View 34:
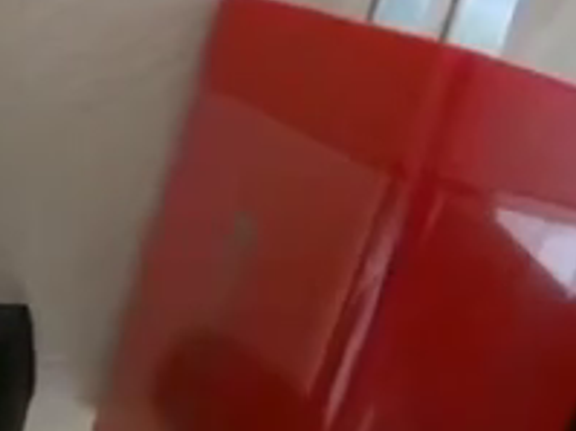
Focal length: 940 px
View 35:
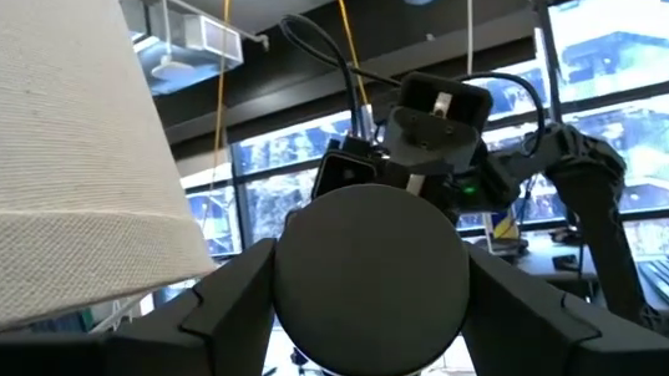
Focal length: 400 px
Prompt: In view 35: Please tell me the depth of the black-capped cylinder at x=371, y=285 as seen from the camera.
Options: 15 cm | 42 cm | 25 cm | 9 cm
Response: 9 cm

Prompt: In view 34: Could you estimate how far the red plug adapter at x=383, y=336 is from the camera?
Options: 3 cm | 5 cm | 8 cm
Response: 8 cm

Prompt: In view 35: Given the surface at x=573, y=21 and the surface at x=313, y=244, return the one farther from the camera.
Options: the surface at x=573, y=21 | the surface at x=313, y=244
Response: the surface at x=573, y=21

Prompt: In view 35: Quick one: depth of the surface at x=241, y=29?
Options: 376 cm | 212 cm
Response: 376 cm

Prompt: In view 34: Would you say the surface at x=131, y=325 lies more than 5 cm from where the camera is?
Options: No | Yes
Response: Yes

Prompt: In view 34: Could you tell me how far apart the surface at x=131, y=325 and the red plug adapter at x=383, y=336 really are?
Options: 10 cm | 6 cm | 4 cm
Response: 4 cm

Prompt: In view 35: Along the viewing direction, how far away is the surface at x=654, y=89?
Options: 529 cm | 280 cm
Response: 280 cm

